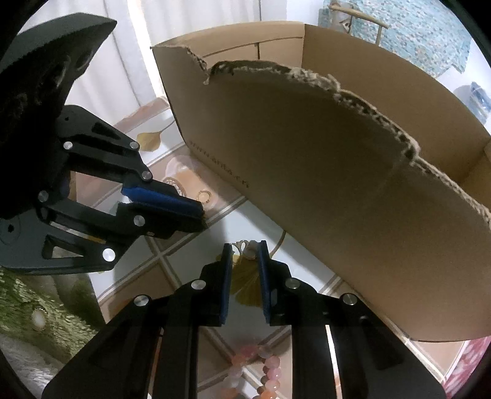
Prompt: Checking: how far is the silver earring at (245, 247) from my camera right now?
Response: about 5.2 in

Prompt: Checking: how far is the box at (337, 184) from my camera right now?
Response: about 2.5 in

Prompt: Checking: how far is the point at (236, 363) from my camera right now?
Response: about 3.6 in

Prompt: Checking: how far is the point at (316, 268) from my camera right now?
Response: about 4.8 in

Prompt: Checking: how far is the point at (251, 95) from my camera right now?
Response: about 2.5 in

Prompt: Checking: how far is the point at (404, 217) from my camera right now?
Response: about 1.8 in

